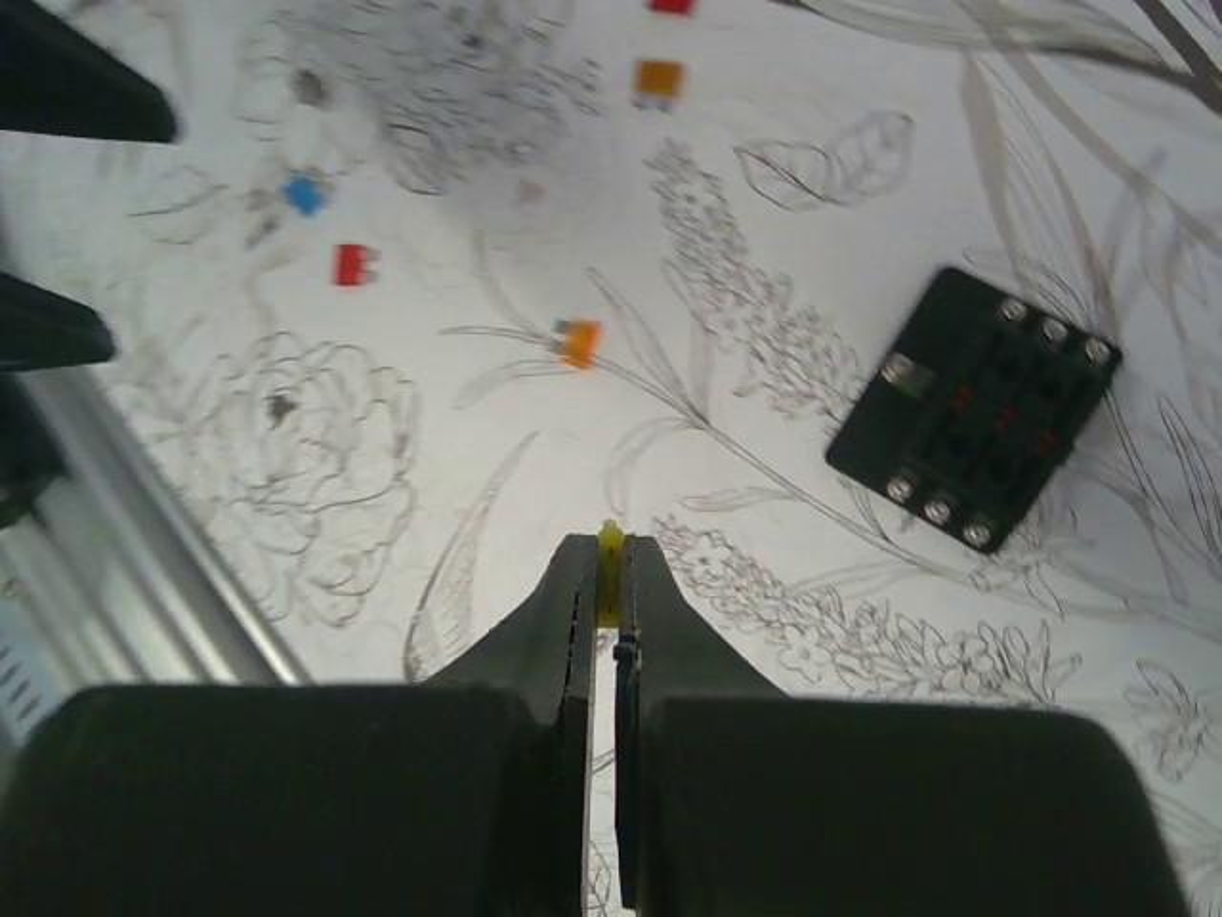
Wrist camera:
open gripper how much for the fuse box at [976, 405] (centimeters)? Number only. 7.0
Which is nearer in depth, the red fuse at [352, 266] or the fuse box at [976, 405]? fuse box
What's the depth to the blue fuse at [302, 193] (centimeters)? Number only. 35.7
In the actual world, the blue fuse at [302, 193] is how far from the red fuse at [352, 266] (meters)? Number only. 0.047
